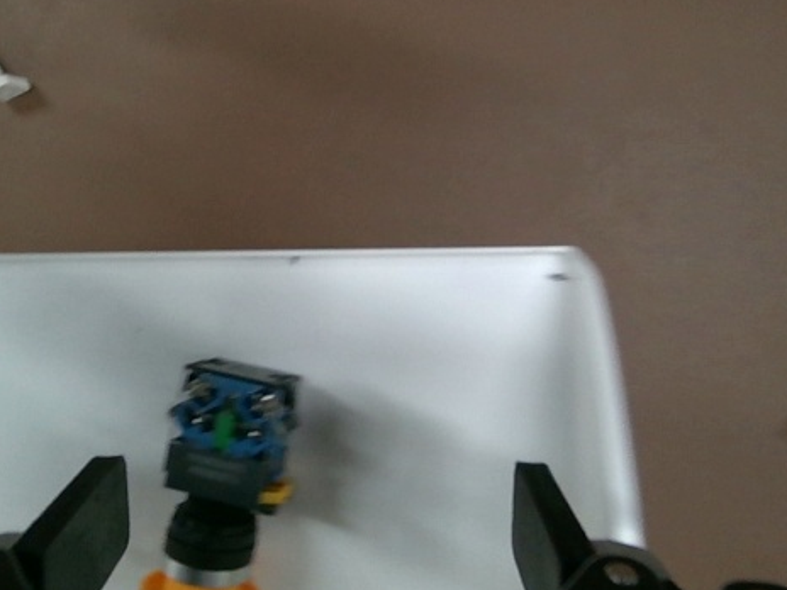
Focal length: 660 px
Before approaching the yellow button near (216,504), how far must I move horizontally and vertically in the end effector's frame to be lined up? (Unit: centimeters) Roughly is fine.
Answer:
Go 4 cm left and 4 cm down.
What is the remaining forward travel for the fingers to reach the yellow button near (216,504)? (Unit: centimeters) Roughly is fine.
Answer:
About 5 cm along the axis.
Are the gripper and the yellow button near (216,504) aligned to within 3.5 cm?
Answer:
No
